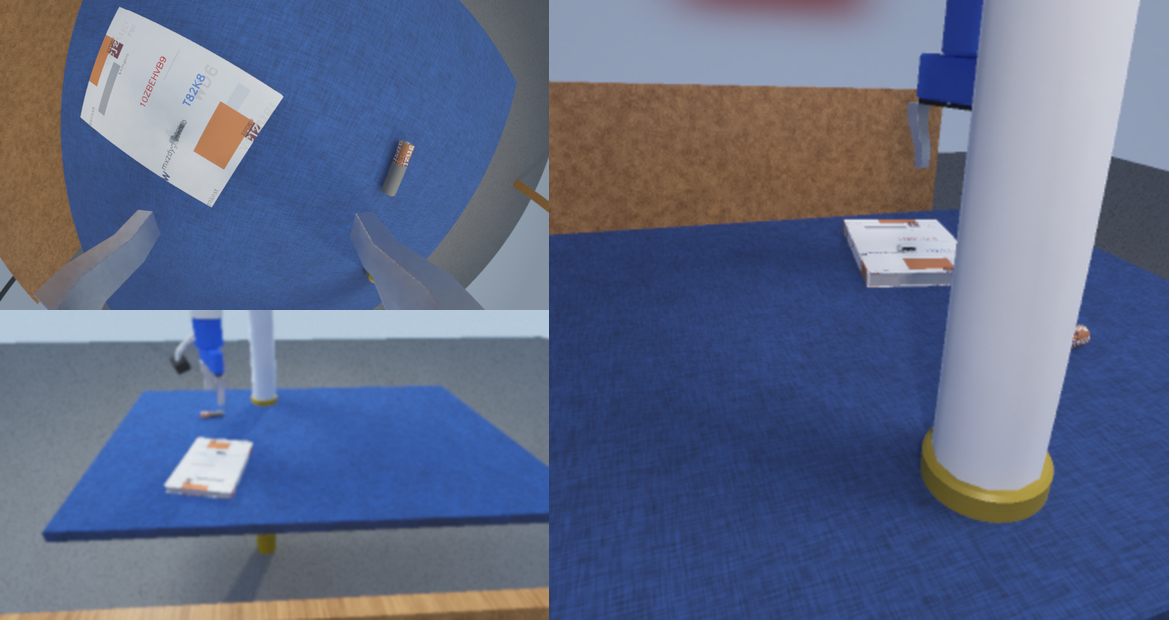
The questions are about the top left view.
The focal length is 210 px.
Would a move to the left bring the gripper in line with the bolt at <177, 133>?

Yes

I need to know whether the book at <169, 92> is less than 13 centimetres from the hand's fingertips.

No

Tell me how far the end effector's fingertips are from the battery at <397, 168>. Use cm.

20.7

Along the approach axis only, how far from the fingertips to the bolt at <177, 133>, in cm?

11.4

